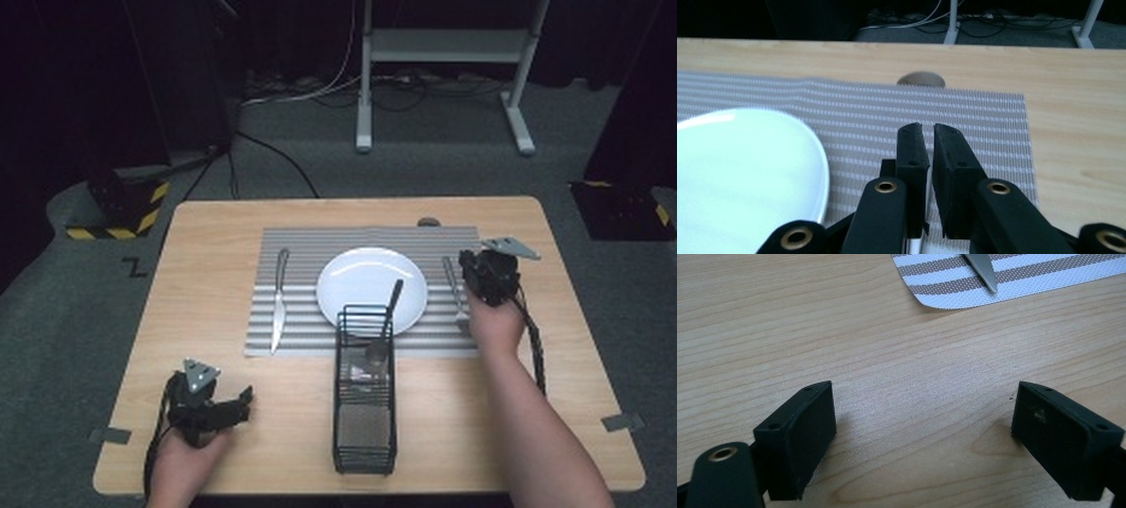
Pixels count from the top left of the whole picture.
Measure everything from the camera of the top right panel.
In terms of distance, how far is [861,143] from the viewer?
8.54 inches

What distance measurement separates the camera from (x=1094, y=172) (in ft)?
0.582

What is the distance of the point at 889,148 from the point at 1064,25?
1.802 metres

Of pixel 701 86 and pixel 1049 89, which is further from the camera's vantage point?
pixel 701 86

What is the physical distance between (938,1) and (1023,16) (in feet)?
1.883

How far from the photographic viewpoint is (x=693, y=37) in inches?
47.63

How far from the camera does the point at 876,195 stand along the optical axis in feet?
0.215

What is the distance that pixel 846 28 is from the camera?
61.56 inches

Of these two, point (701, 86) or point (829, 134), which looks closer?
point (829, 134)

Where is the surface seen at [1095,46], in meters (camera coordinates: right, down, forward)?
(1.050, -0.435, 1.399)

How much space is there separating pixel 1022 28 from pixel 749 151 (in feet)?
5.742

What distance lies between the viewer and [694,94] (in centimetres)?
29.5

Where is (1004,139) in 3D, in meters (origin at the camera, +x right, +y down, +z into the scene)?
(0.081, 0.010, 0.205)

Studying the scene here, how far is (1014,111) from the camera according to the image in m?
0.226

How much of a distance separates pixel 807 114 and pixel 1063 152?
219mm

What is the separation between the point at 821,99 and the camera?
0.866 feet

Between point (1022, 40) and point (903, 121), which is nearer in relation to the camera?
point (903, 121)

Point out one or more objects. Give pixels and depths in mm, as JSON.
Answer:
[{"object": "striped placemat", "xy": [976, 122], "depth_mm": 221}, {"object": "white plate", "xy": [722, 183], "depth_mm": 196}]
